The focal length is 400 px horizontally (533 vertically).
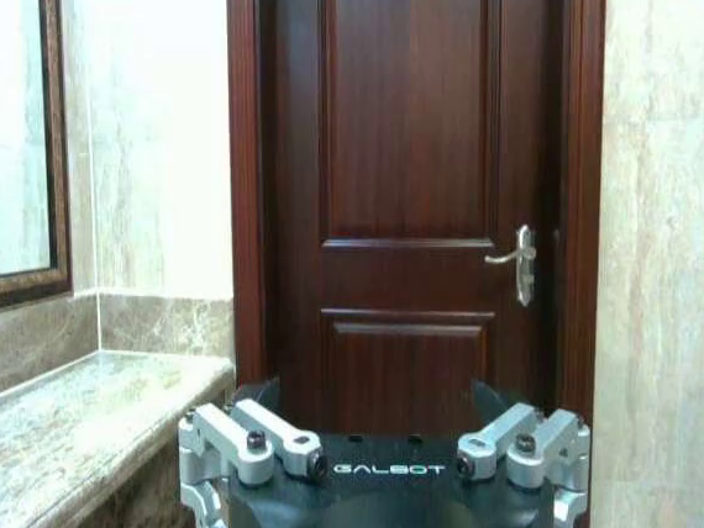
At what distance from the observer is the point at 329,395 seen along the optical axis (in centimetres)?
106.0

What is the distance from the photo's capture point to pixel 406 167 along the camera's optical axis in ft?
3.302

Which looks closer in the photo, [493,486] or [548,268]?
[493,486]

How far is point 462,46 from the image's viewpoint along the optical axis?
0.974 m

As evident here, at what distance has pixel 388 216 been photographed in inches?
40.06

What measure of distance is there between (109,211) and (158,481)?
561 millimetres

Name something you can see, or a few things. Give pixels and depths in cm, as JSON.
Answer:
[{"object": "lever handle", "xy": [518, 259], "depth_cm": 96.8}]

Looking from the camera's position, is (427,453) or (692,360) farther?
(692,360)

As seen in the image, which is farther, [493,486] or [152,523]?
[152,523]

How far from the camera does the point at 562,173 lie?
87.2 centimetres

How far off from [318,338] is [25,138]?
858 mm

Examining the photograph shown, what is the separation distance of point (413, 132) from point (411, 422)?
553mm

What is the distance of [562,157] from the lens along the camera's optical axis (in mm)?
872

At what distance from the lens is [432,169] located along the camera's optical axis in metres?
0.997

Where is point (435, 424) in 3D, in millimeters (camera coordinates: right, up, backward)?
(214, -308, -1026)

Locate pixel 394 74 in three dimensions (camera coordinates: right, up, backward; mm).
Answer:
(108, 357, -1002)

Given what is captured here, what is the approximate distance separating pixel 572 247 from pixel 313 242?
605 millimetres

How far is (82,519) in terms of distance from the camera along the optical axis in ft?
1.714
